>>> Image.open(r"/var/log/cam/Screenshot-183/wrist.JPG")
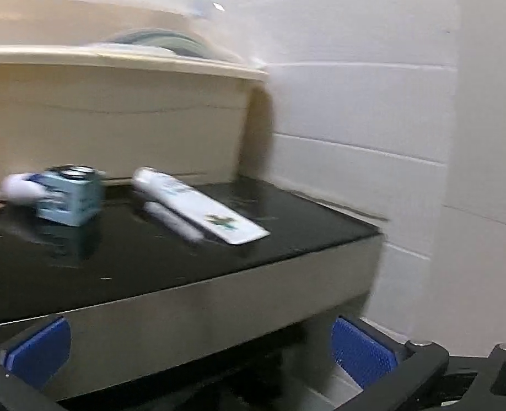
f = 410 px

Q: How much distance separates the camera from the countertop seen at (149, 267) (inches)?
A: around 11.0 inches
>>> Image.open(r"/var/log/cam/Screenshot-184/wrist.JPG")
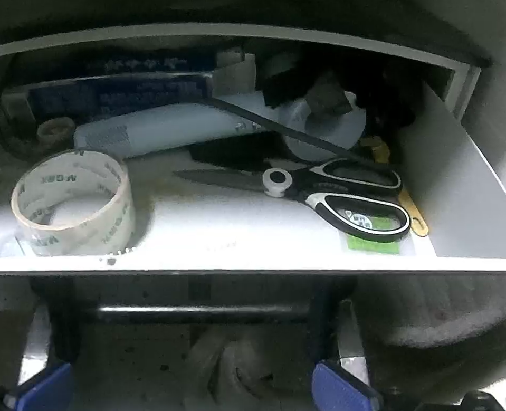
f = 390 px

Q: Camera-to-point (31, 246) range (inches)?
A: around 9.6 inches
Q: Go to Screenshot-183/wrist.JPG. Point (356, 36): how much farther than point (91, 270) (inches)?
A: around 7.4 inches
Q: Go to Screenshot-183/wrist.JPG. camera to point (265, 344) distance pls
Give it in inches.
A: around 19.4 inches
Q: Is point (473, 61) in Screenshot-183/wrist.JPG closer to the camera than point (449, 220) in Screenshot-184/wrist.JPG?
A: no
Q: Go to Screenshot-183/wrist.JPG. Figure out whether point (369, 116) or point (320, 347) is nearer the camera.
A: point (369, 116)
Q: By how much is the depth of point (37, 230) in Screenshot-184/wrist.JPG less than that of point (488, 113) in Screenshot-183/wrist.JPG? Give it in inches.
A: 4.7 inches
